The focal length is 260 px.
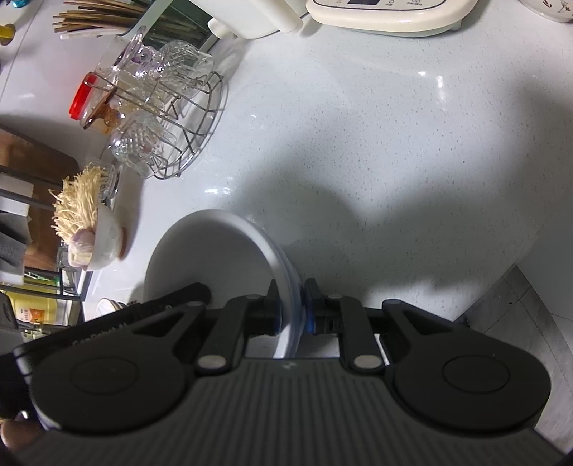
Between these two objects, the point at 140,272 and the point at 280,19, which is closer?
the point at 280,19

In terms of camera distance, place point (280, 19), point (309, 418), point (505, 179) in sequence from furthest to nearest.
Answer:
point (280, 19)
point (505, 179)
point (309, 418)

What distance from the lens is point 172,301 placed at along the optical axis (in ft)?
0.496

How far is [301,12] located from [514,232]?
305mm

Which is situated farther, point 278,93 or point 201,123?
point 201,123

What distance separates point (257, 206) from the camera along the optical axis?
0.223 meters

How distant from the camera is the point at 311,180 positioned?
0.647 feet

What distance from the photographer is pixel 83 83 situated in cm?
30.8

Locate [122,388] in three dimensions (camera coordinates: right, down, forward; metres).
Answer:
(-0.035, 0.035, 0.039)

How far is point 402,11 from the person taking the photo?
139 mm

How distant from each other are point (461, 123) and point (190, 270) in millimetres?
206

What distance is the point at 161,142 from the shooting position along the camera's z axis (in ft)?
0.903

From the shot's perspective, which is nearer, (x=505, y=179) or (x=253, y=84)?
(x=505, y=179)

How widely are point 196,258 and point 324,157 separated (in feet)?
0.387

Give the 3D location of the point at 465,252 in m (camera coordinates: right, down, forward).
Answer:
(0.100, 0.018, 0.126)

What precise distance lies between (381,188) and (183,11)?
0.406 m

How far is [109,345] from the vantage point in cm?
5.1

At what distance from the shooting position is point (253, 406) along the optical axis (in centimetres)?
4.2

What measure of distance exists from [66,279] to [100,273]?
0.949ft

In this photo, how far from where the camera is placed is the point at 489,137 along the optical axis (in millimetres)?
126

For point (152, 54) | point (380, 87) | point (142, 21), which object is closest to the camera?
point (380, 87)

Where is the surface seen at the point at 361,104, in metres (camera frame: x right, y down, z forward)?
(0.055, -0.089, 0.185)

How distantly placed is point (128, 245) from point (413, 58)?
0.453 meters
